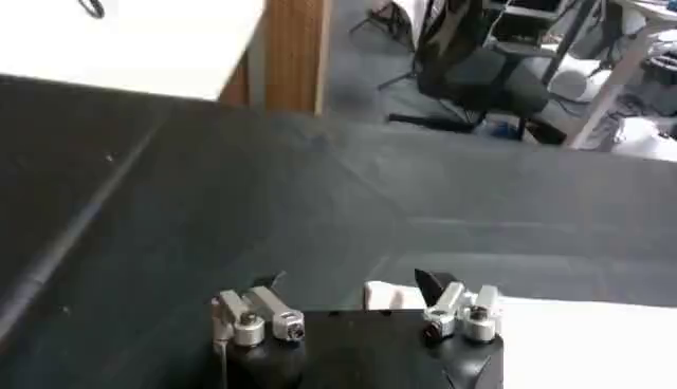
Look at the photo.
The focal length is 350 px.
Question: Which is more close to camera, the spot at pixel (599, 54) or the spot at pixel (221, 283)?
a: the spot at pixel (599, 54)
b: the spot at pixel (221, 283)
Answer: b

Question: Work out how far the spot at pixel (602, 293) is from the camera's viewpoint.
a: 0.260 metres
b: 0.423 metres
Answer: a

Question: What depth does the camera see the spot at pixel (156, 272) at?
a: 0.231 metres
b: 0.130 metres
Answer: a

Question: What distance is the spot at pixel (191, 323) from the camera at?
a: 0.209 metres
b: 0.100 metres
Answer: a

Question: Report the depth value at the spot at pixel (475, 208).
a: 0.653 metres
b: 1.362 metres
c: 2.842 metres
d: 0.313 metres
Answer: d

